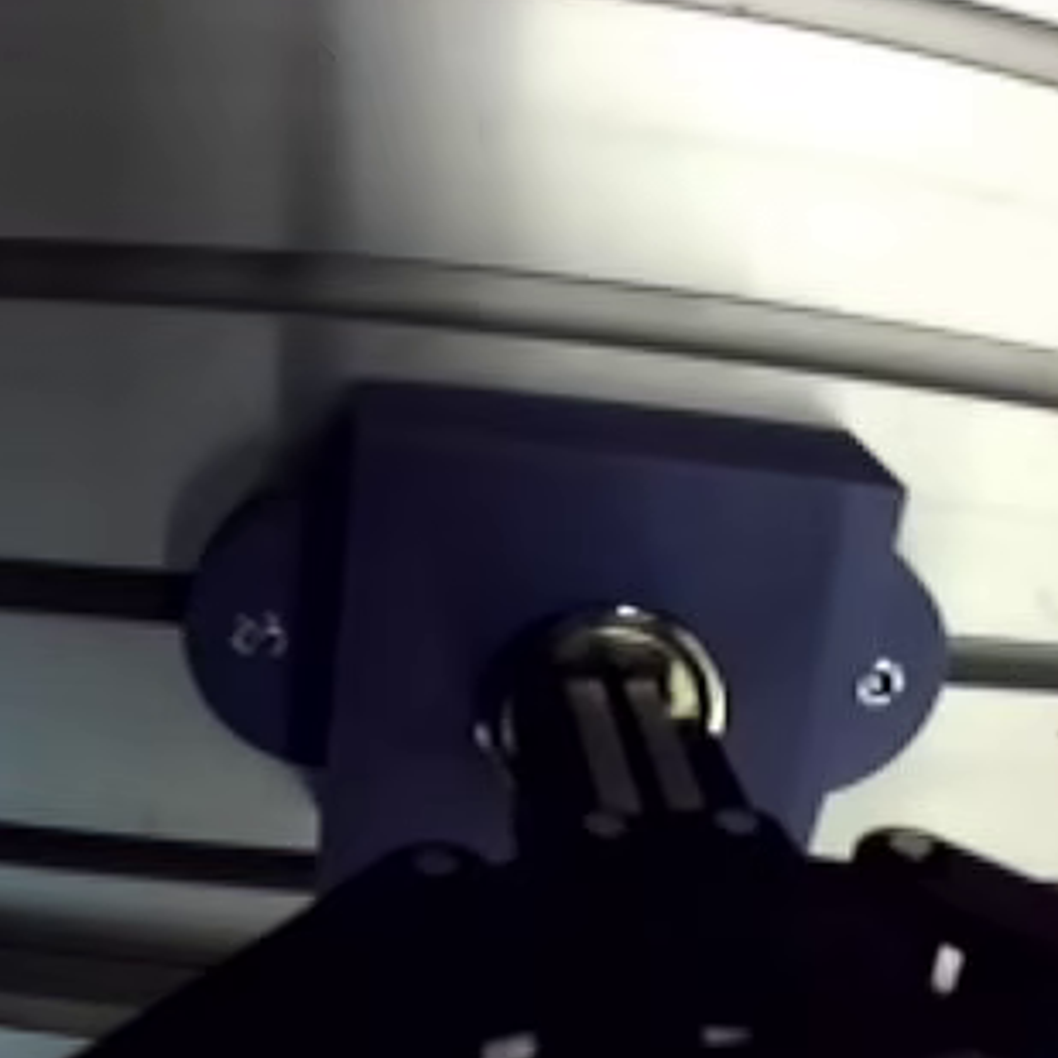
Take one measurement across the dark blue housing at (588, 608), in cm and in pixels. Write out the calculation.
Real size ~ 11.1 cm
Opposite edges: (187, 649), (916, 576)
Size in pixels = sqrt((916 - 187)**2 + (649 - 576)**2) = 733 px
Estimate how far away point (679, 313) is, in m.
0.185
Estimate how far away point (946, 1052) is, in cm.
9.2
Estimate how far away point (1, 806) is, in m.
0.217
